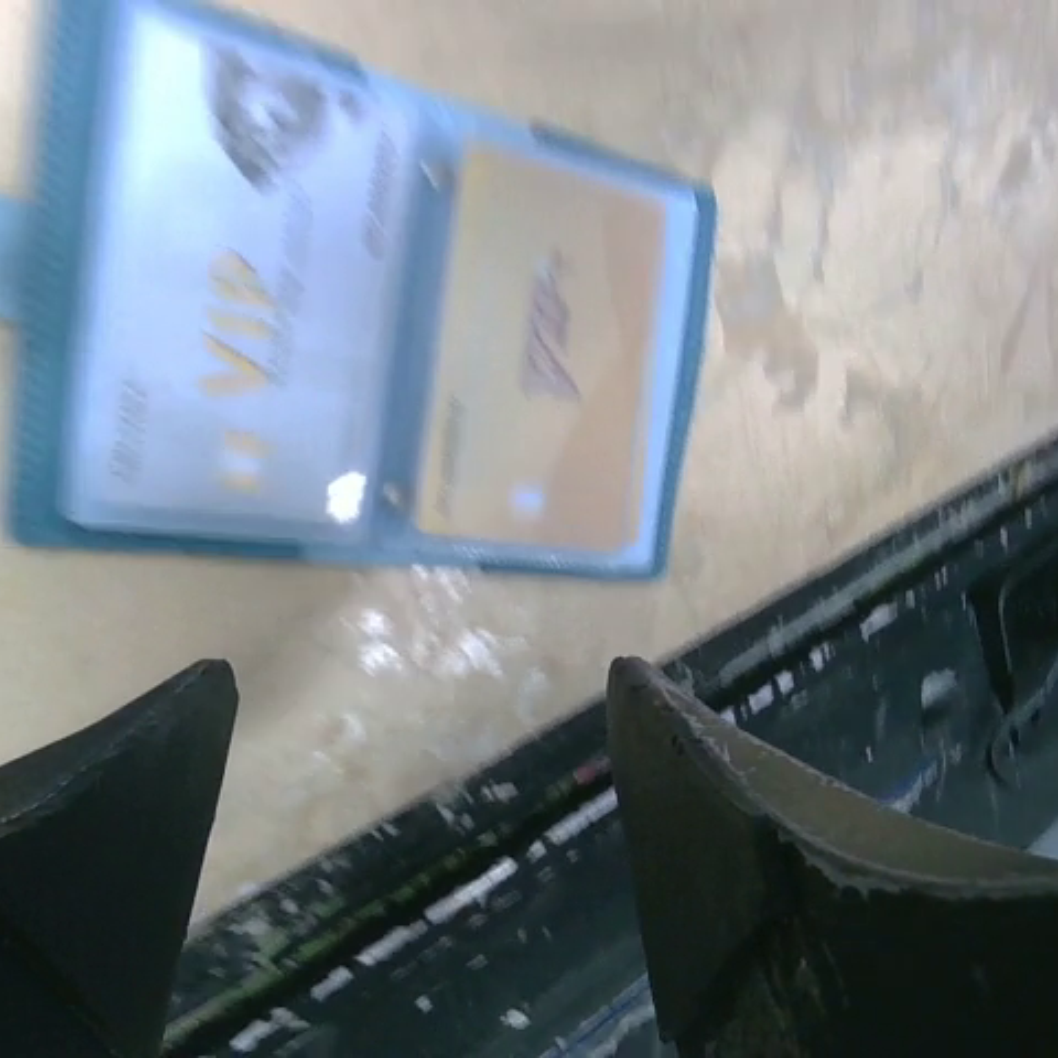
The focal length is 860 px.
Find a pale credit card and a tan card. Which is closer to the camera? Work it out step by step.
Pale credit card: at (256, 186), depth ≈ 16.5 cm
Tan card: at (534, 446), depth ≈ 20.7 cm
Compare the depths: 16.5 < 20.7
Closer to the camera: pale credit card
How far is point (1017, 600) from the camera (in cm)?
29.3
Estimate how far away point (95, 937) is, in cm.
9.1
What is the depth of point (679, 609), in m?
0.239
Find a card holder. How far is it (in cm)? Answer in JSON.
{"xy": [344, 314], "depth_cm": 17.6}
